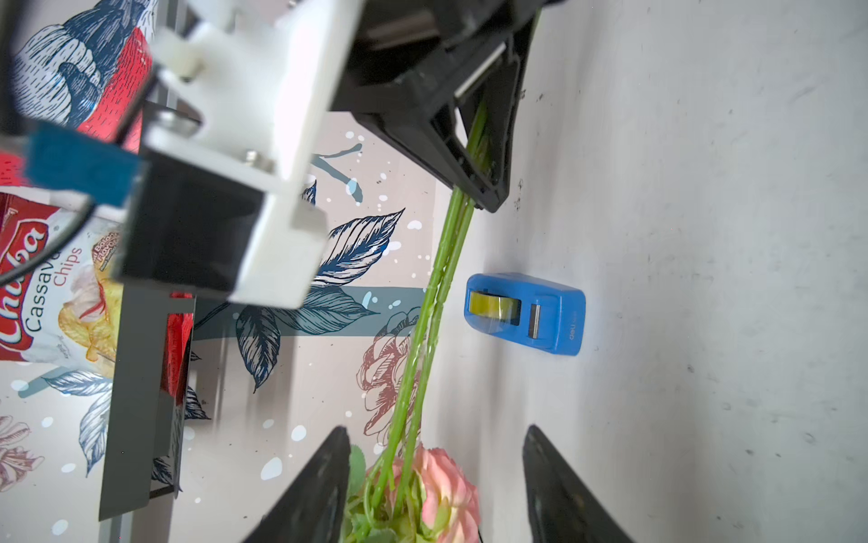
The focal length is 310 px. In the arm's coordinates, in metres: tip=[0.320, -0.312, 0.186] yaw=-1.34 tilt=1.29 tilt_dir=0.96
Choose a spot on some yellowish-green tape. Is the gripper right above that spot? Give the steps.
Yellowish-green tape: pixel (493, 305)
Where the gripper would land: (734, 412)
Error right in the picture ~ -0.131 m
Error up in the picture ~ 0.076 m
Picture right, in the arm's axes = (cos(yaw), sin(yaw)) = (cos(-1.34), sin(-1.34)) = (0.229, -0.973)
Picture up, in the arm's axes = (-sin(yaw), cos(yaw)) = (0.973, 0.229)
Move = error right * picture right + error up * picture up = -0.131 * (0.229, -0.973) + 0.076 * (0.973, 0.229) = (0.044, 0.145) m
Target = tip + move = (0.320, -0.312) + (0.044, 0.145) = (0.364, -0.167) m
Distance to move = sqrt(0.044**2 + 0.145**2) = 0.152 m
Lined up (within 0.02 m)? 0.152 >= 0.02, so no
